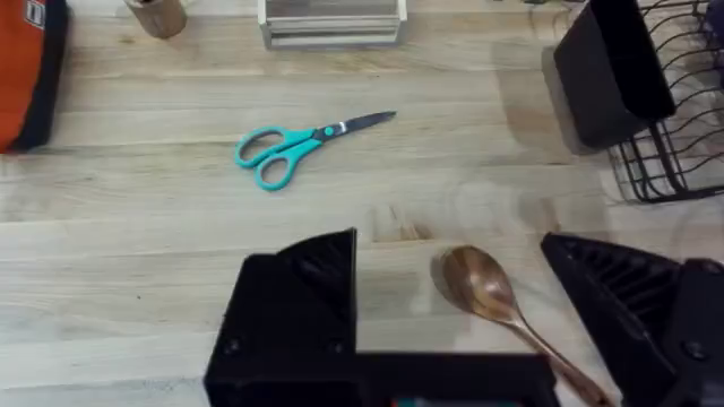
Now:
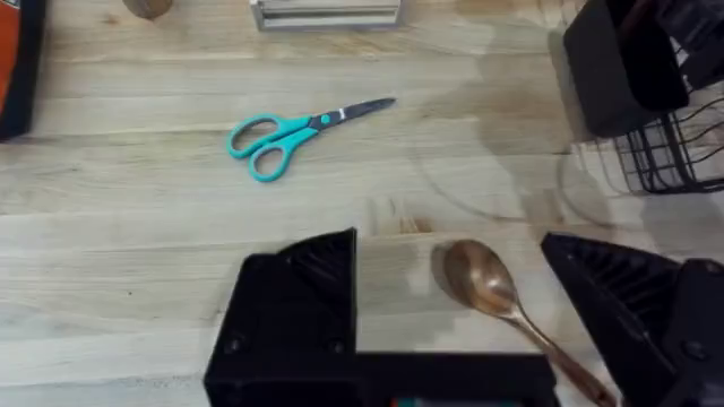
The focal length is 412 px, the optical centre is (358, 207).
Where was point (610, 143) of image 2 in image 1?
[603, 153]
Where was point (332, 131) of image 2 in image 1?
[335, 143]
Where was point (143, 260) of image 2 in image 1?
[152, 265]
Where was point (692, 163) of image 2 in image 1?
[683, 172]
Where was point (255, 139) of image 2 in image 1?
[261, 150]
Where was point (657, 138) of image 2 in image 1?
[648, 149]
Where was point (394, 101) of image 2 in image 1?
[394, 114]
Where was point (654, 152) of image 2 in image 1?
[646, 162]
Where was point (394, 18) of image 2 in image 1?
[394, 37]
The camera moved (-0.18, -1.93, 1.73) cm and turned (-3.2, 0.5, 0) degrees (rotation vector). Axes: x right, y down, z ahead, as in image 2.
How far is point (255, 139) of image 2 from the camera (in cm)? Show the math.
Match in image 1: (261, 150)
Lens distortion: small
Corrected for the turn = (261, 150) rotated by (3.2, -0.5, 0) degrees = (256, 126)
Parallax in y = 126 − 139 = -13 px
Pixels from centre = 126 − 207 = -81 px
Depth = (focal length × move down − pixels from centre × move ahead) / parallax = (412 × (-1.93) − (-81) × 1.73) / (-13) = (-795.16 − (-140.13)) / (-13) = -655.03 / (-13) = 50.4 cm
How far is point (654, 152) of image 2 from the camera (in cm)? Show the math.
Match in image 1: (646, 162)
Lens distortion: small
Corrected for the turn = (646, 162) rotated by (3.2, -0.5, 0) degrees = (643, 139)
Parallax in y = 139 − 152 = -13 px
Pixels from centre = 139 − 207 = -68 px
Depth = (focal length × move down − pixels from centre × move ahead) / parallax = (412 × (-1.93) − (-68) × 1.73) / (-13) = (-795.16 − (-117.64)) / (-13) = -677.52 / (-13) = 52.1 cm
